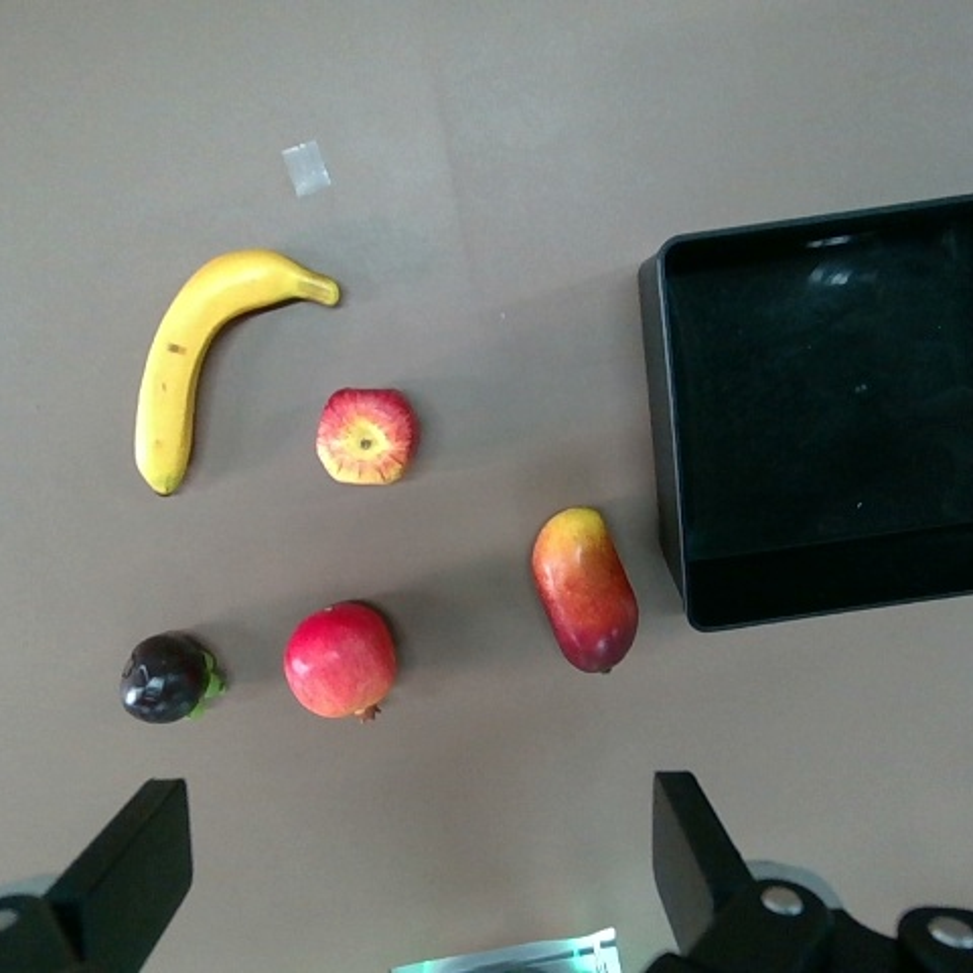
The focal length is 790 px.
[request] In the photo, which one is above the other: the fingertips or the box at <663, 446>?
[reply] the box at <663, 446>
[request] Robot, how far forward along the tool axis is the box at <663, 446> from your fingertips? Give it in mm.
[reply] 348 millimetres
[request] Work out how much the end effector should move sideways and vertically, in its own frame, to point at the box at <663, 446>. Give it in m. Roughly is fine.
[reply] right 0.13 metres and up 0.06 metres
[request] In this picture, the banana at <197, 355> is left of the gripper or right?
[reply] left
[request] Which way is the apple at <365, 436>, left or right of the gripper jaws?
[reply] left
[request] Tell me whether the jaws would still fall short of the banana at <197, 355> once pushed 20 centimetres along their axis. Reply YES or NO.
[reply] YES
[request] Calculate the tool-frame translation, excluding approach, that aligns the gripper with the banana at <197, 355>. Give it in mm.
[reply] left 174 millimetres and up 123 millimetres
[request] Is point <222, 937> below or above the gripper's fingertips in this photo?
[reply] below
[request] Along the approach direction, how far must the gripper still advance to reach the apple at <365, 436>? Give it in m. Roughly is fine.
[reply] 0.34 metres
